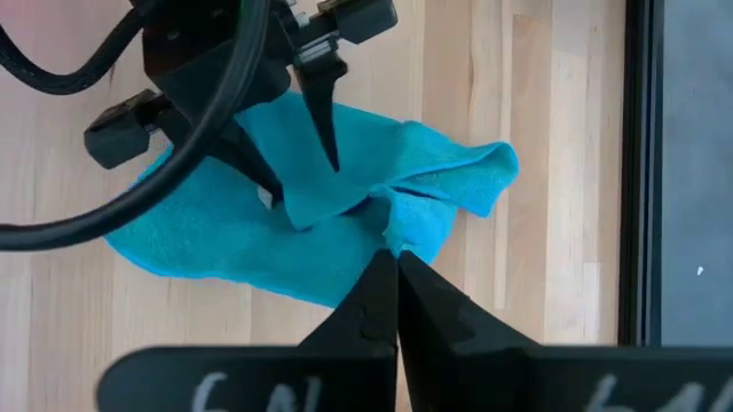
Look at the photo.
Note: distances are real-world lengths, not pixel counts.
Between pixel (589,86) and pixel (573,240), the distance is 163 mm.
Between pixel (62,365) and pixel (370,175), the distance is 257 mm.
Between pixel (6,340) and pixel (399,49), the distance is 361 mm.
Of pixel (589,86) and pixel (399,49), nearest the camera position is pixel (399,49).
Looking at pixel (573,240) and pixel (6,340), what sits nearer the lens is pixel (6,340).
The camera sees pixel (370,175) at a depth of 290 mm.
